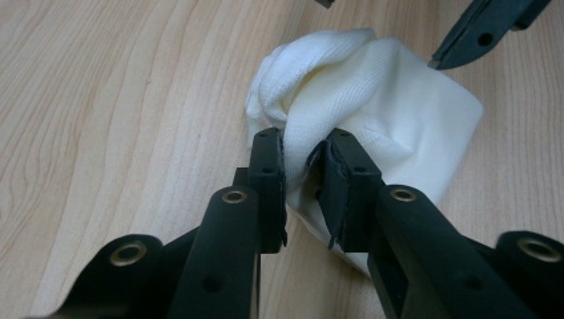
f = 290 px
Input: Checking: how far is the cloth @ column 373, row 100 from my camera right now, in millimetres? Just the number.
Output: 97
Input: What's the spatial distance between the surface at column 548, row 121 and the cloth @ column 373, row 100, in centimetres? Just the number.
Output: 9.7
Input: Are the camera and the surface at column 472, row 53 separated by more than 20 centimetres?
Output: Nope.
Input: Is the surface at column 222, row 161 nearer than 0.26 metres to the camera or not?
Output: Yep.
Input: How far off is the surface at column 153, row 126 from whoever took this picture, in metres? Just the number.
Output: 0.150
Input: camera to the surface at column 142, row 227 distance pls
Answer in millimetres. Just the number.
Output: 129
